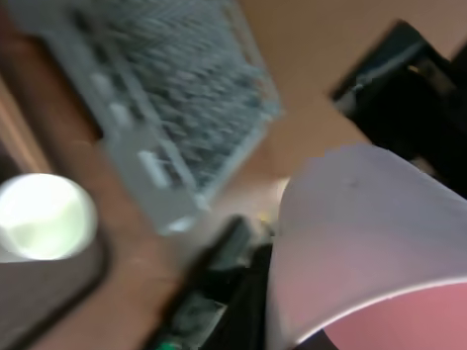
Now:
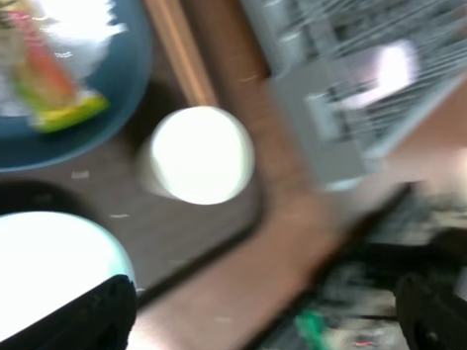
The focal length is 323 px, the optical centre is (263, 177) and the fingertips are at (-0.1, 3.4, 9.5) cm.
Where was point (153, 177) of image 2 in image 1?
out of view
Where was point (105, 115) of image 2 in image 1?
out of view
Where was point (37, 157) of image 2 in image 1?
out of view
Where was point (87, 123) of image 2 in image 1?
out of view
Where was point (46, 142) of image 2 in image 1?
out of view
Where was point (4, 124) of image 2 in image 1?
out of view
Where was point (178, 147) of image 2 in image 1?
[20, 212]
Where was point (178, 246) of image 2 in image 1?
[18, 313]
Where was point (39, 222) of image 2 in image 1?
out of view
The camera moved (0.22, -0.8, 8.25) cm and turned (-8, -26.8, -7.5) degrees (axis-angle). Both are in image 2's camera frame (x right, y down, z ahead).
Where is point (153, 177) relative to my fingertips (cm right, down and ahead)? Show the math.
Same point in image 1: out of view, so can't triangulate
Depth by eye: about 24.5 cm
Right of the camera = (x - centre x) * depth / focal length = (153 - 263) * 24.5 / 323 = -8.3 cm
Down from the camera = (y - centre y) * depth / focal length = (177 - 177) * 24.5 / 323 = 0.0 cm
From the fingertips = (right, down, depth) - fingertips = (-8.3, 0.0, 24.5) - (-0.1, 3.4, 9.5) = (-8.2, -3.4, 15.0) cm
Would closing now pinch that exact spot? no
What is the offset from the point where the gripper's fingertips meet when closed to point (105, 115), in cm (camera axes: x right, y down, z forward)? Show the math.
Same point in image 1: out of view, so can't triangulate
Depth by eye: about 25.0 cm
Right of the camera: about -12.4 cm
Down from the camera: about -4.9 cm
From the fingertips = (right, down, depth) - fingertips = (-12.4, -4.9, 25.0) - (-0.1, 3.4, 9.5) = (-12.3, -8.3, 15.5) cm
Would closing now pinch that exact spot? no
